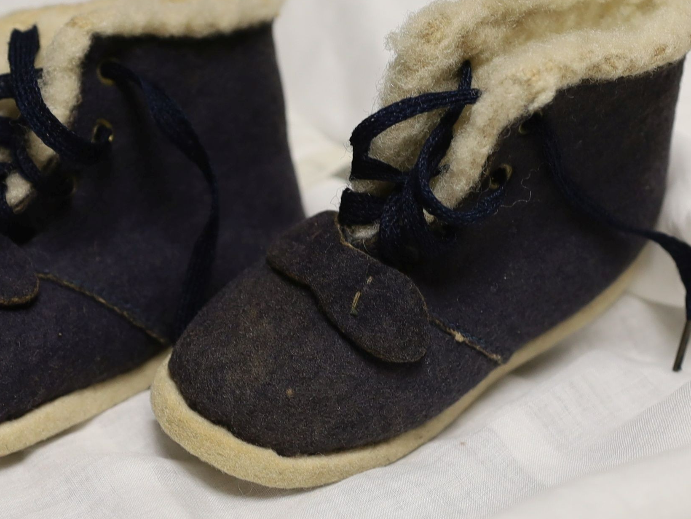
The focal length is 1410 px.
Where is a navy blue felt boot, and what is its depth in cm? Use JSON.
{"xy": [453, 231], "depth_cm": 25.6}
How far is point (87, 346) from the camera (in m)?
0.269
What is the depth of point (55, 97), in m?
0.269
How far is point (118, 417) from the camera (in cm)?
27.8
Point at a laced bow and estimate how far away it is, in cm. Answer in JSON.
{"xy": [419, 196], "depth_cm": 25.0}
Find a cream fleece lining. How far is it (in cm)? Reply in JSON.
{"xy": [533, 52], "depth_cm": 24.7}
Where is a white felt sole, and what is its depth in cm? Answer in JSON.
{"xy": [343, 460], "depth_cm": 25.3}
